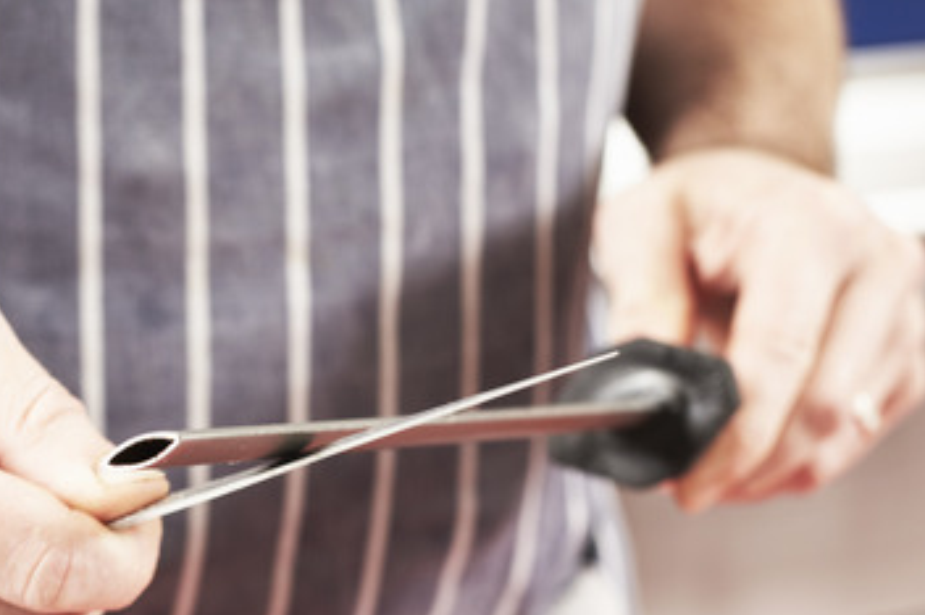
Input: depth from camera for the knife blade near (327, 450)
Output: 56.8 centimeters
